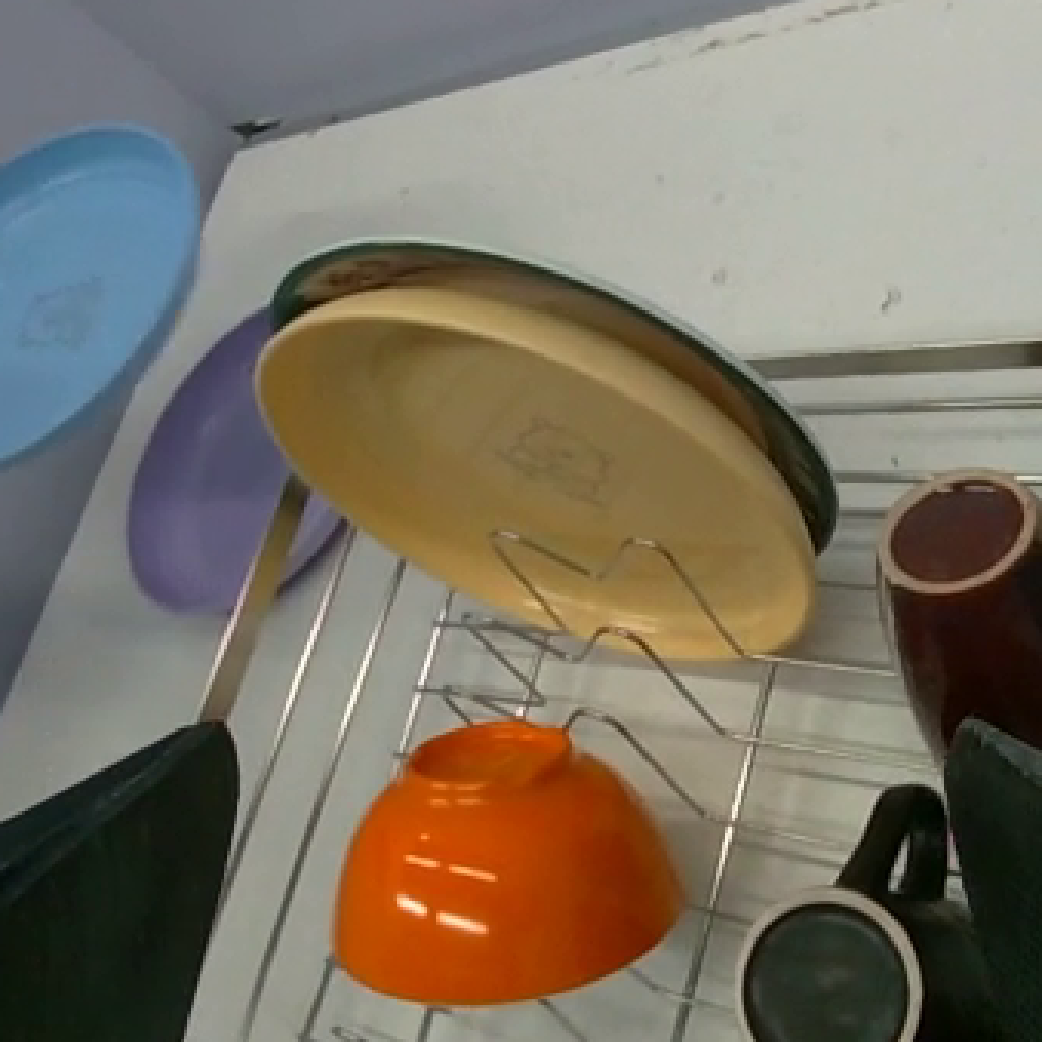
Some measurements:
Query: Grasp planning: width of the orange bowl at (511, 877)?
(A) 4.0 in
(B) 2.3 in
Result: A
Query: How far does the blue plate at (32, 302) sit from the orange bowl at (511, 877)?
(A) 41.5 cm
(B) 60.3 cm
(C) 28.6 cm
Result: A
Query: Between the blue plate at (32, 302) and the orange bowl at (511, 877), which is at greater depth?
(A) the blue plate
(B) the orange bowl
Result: A
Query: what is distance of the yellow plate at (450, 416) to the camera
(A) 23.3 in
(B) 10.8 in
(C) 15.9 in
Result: C
